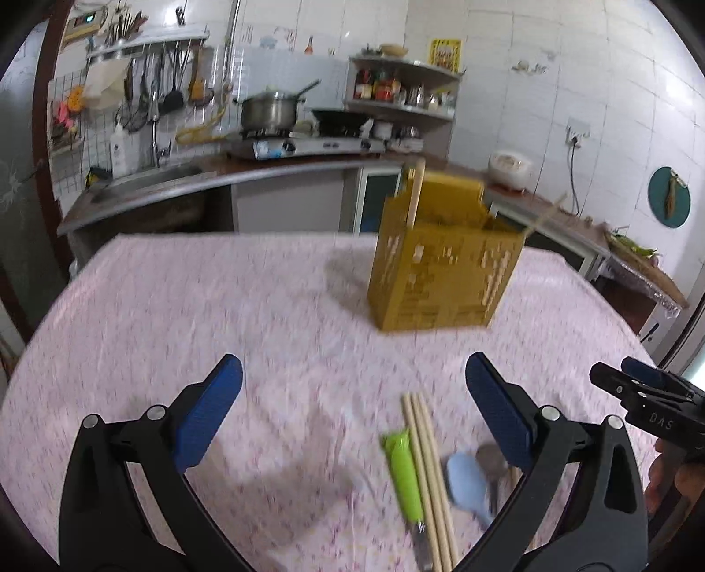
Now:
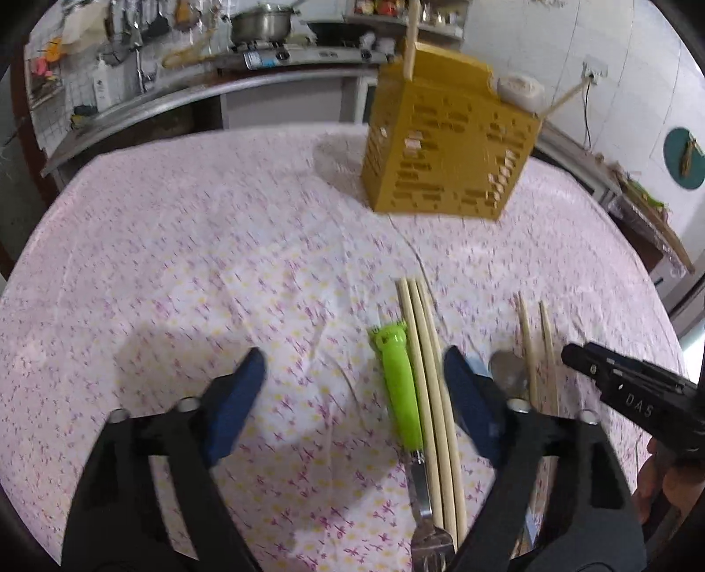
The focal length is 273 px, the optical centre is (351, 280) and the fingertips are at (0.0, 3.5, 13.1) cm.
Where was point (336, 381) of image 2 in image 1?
[355, 475]
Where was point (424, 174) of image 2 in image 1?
[423, 300]
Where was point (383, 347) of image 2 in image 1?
[391, 448]
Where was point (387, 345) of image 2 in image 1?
[394, 446]
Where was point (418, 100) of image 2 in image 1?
[418, 242]
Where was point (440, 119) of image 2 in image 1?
[437, 255]
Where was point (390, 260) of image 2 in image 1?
[395, 378]
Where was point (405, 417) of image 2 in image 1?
[409, 499]
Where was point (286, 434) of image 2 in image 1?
[318, 514]
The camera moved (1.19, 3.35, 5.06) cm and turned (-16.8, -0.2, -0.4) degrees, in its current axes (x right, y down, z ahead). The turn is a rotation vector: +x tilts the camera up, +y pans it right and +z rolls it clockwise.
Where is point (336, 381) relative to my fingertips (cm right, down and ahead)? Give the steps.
Match in image 1: (355, 475)
Lens distortion: too large to triangulate
Depth by eye ≈ 14.9 cm
Right of the camera ≈ -0.9 cm
Down from the camera ≈ 5.8 cm
Offset = (right, down, depth) − fingertips = (-0.9, 5.8, 14.9) − (0.0, 3.5, 13.1) = (-0.9, 2.3, 1.8) cm
Between the fingers? no
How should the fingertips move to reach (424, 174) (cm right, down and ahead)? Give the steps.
Match in image 1: (423, 300)
Lens distortion: too large to triangulate
Depth by eye ≈ 22.2 cm
Right of the camera ≈ 6.4 cm
Down from the camera ≈ -9.3 cm
Offset = (right, down, depth) − fingertips = (6.4, -9.3, 22.2) − (0.0, 3.5, 13.1) = (6.4, -12.8, 9.1) cm
Between the fingers? no
